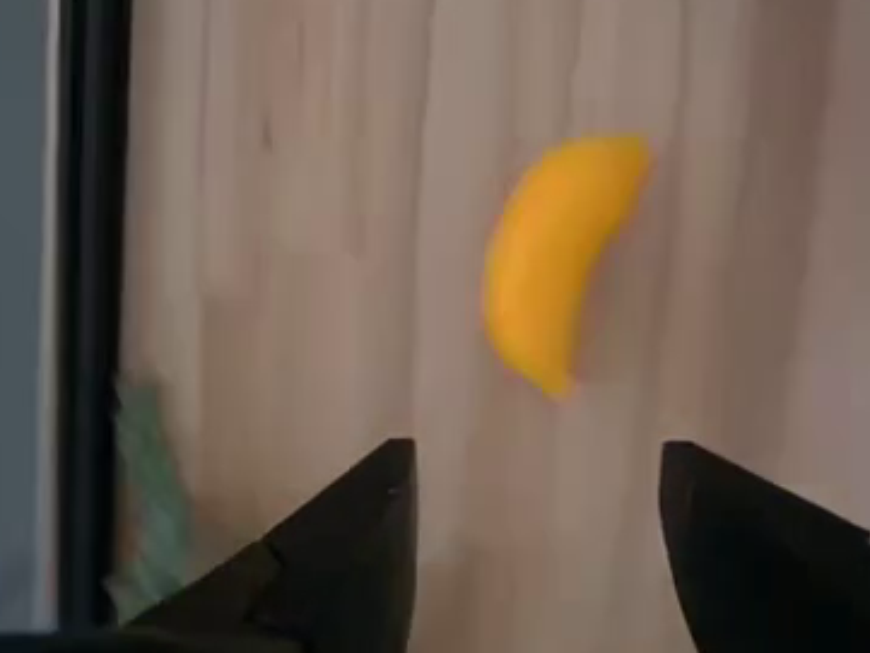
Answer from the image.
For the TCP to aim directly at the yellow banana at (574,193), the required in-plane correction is 0.024 m right and 0.015 m up.
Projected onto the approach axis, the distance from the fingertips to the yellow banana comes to 0.166 m.
